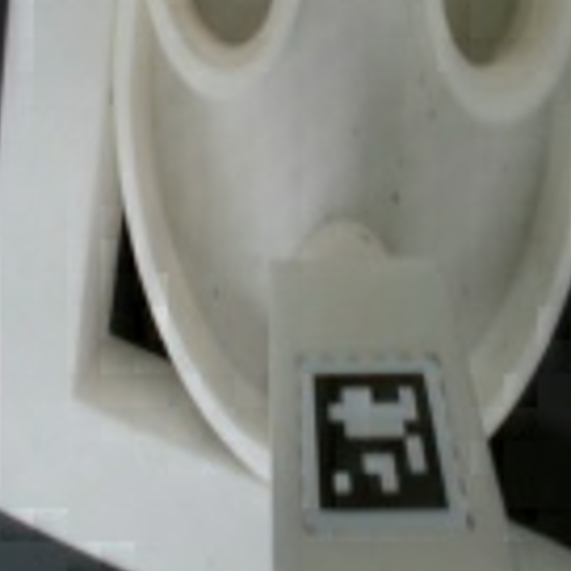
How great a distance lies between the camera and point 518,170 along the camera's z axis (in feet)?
0.523

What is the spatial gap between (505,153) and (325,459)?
79 millimetres

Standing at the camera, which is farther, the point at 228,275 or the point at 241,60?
the point at 228,275

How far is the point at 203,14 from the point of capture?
15.9 centimetres

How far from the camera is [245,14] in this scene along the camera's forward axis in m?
0.160

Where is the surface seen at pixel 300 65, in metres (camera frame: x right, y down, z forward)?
(0.004, -0.029, 0.158)

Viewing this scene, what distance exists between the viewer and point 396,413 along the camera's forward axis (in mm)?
111

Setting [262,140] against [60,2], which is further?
[262,140]

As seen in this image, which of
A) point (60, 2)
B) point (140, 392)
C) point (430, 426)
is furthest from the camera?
point (140, 392)

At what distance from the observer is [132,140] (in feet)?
0.464

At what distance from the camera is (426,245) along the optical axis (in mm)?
163

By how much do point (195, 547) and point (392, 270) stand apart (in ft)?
0.194

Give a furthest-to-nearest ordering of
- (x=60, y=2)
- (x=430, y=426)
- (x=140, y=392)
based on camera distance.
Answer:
(x=140, y=392)
(x=60, y=2)
(x=430, y=426)

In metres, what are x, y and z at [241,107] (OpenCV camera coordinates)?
(-0.010, -0.024, 0.159)

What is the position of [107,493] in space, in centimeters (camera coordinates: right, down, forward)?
(-4.1, 2.7, 15.2)

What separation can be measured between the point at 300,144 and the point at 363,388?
0.055 metres

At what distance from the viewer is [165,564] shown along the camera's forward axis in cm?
15.4

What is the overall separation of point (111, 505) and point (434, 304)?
78 millimetres

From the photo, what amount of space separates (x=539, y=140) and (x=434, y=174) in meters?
0.025

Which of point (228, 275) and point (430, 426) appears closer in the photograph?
point (430, 426)

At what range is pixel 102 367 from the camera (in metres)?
0.162

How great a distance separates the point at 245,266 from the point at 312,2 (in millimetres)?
39

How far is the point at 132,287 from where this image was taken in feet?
0.578
